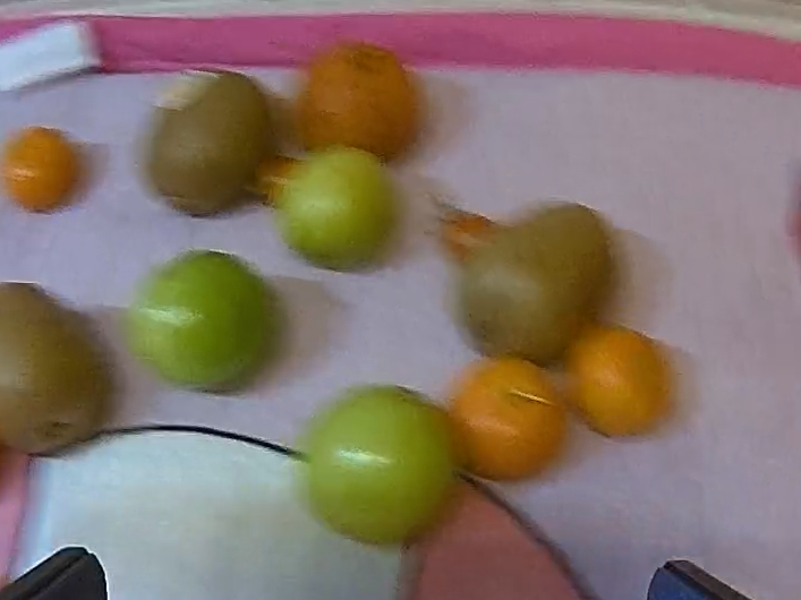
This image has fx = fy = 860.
If someone at the camera is told to take the leftmost of the two, which do they pick, the green apple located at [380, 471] or the kiwi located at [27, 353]? The kiwi
Which of the kiwi or the green apple would come nearer the other if slid rightward in the camera's view? The kiwi
Which of the kiwi or the green apple would a wiper moving upward from the image's bottom border reach sooner? The green apple
